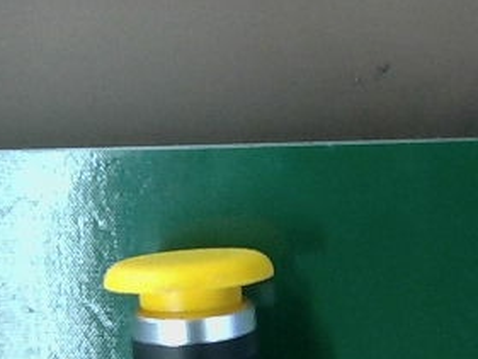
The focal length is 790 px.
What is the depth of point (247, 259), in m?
0.190
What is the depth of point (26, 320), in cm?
21.0
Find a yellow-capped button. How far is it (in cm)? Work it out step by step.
Location: (198, 281)
Edge pixels: (108, 288), (267, 278)
Size in pixels = √((267 - 108)² + (288 - 278)²) = 159 px
True size ≈ 3.8 cm
Distance = focal length · true size / size in pixels = 790 · 3.8 / 159 = 18.9 cm
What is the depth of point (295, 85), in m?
0.272
